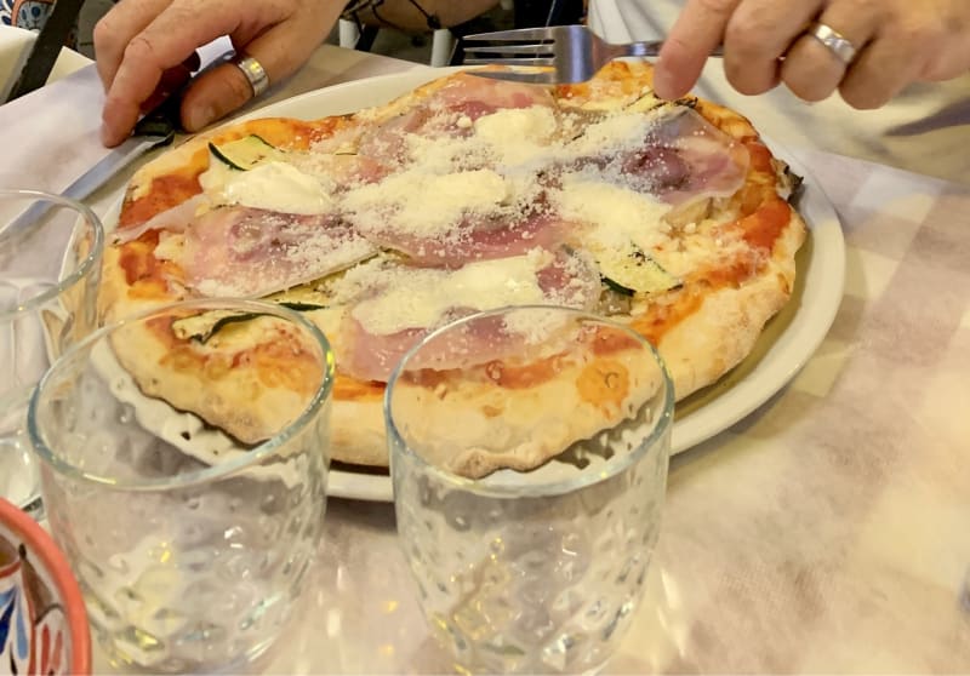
Figure out the length of the pizza. (Unit: centimetres) -> 29.9 centimeters
Any idea how wide the fork is, in centimetres? -> 2.6 centimeters
Report the point-to-point distance between the pizza at (454, 236) and the fork at (554, 52). (Unit: centimetres) -> 11.8 centimeters
The white ceramic plate is how far from the camera, in centimetres? -> 58.5 centimeters
The fork is how far from the camera, in centimetres? -> 71.7 centimeters
